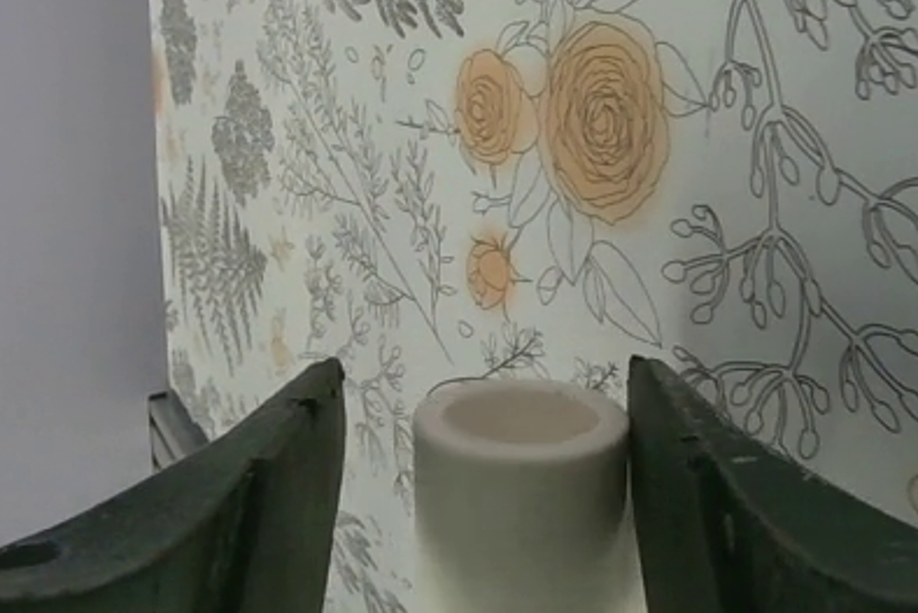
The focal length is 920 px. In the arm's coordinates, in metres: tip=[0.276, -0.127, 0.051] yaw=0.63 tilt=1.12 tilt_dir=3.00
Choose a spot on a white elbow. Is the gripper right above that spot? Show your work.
White elbow: at (523, 504)
Where the gripper would land: (483, 391)
Error right in the picture ≈ 0.018 m
Error up in the picture ≈ -0.012 m
Picture right, in the arm's axes = (cos(yaw), sin(yaw)) = (cos(0.63), sin(0.63)) = (0.808, 0.589)
Picture up, in the arm's axes = (-sin(yaw), cos(yaw)) = (-0.589, 0.808)
Move = error right × picture right + error up × picture up = 0.018 × (0.808, 0.589) + (-0.012) × (-0.589, 0.808) = (0.022, 0.001) m
Goal = tip + move = (0.276, -0.127) + (0.022, 0.001) = (0.298, -0.126) m
Distance to move = √(0.022² + 0.001²) = 0.022 m
Lined up (within 0.02 m)? 0.022 ≥ 0.02, so no
